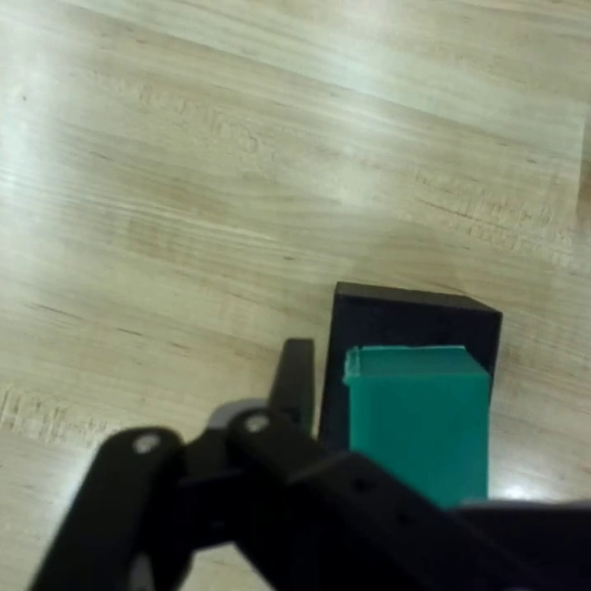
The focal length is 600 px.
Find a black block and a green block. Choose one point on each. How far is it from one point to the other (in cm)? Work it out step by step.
Black block: pixel (388, 317), depth: about 23.4 cm
Green block: pixel (418, 387), depth: about 19.0 cm
Offset in the image plane: about 2.2 cm
Depth offset = 23.4 - 19.0 = 4.4 cm
Total distance = sqrt(offset in the image plane^2 + depth offset^2) = sqrt(2.2^2 + 4.4^2) = 4.9 cm
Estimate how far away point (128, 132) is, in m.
0.297
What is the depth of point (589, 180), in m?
0.298
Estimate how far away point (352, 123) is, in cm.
29.6
